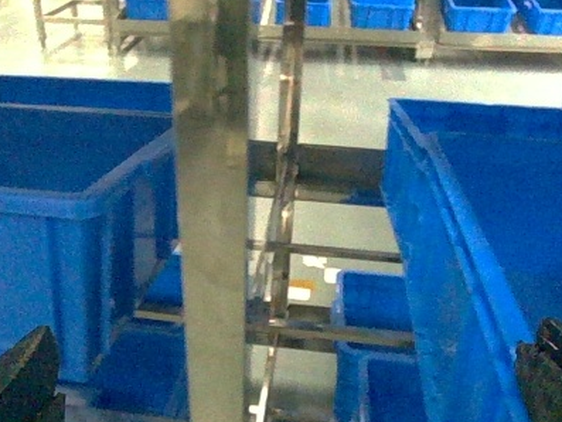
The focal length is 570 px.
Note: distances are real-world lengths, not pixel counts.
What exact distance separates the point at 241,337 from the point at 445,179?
25.4 cm

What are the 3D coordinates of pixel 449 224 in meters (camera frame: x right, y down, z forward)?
(0.130, 0.010, 0.453)

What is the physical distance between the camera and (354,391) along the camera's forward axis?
96.6 cm

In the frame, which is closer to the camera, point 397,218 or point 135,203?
point 135,203

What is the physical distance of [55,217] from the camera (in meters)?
0.417

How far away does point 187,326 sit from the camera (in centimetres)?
34.4

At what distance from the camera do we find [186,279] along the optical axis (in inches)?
12.77

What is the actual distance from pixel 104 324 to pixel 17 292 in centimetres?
7.6

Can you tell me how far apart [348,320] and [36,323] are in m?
0.858

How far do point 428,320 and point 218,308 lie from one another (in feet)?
0.835

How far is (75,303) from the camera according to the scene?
0.445 metres

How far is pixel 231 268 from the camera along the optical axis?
317 millimetres

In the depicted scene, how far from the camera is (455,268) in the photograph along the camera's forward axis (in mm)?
428

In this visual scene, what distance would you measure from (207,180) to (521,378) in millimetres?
195

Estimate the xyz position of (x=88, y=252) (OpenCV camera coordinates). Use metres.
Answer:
(-0.149, 0.032, 0.435)

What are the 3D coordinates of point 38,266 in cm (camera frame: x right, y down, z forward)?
(-18.6, 4.3, 43.1)

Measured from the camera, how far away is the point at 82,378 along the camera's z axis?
18.59 inches

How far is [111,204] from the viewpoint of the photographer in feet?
1.440

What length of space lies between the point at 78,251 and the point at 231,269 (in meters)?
0.166
